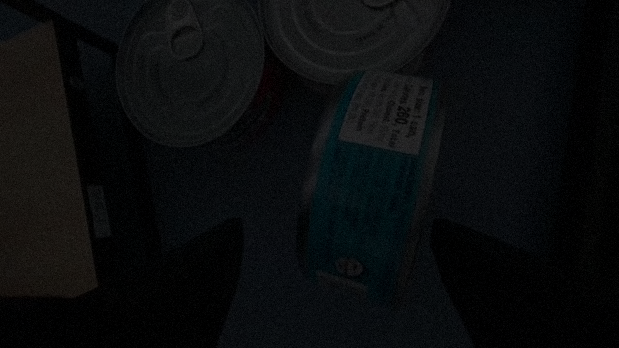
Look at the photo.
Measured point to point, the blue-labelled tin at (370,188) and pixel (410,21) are 8.7 cm apart.
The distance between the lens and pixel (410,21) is 13.6 cm.
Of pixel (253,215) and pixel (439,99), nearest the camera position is pixel (439,99).
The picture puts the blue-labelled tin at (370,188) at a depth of 9.1 cm.
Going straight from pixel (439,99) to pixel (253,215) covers 12.1 cm.
